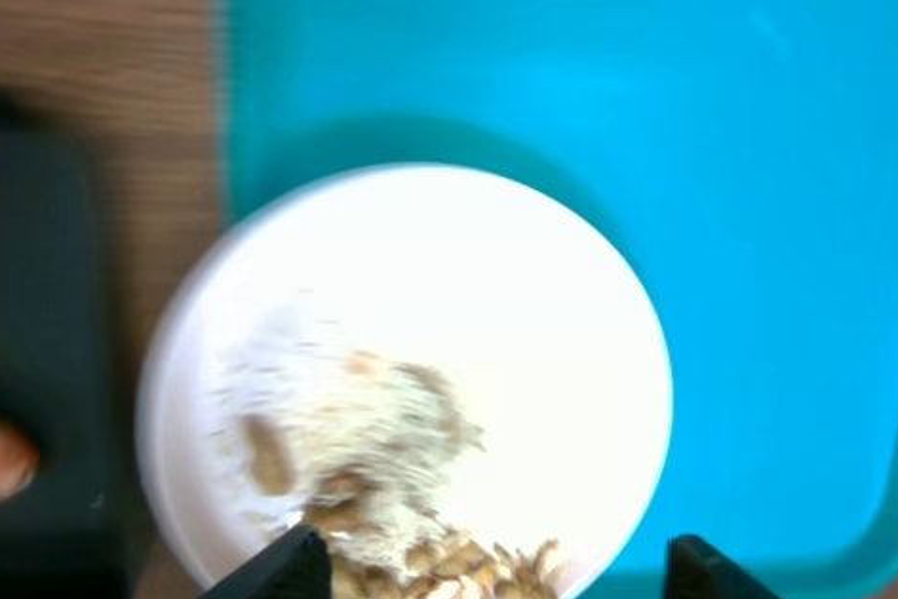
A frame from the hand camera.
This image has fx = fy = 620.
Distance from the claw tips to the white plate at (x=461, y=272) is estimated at 0.14 meters.
